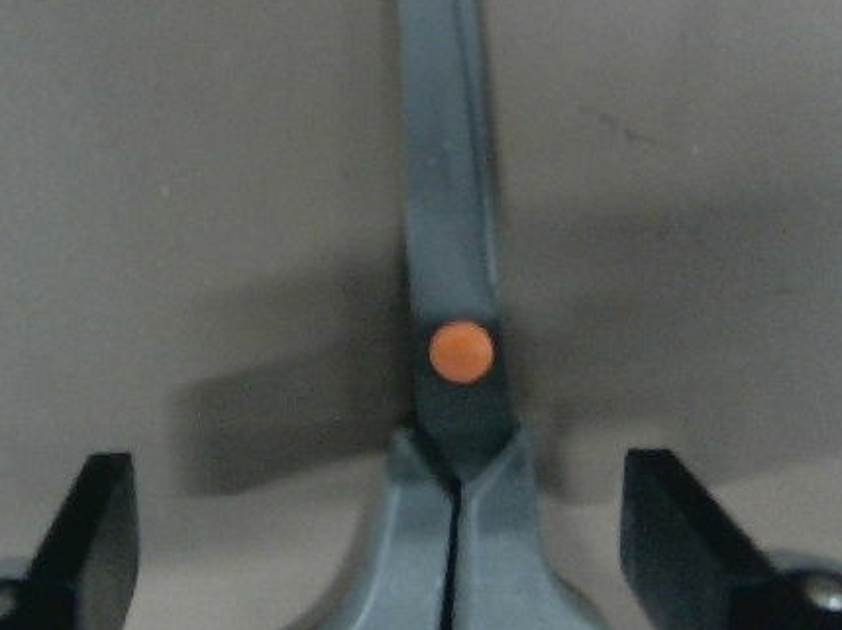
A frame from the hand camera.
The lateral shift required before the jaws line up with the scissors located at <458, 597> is 0.014 m right.
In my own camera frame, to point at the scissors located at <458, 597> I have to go down.
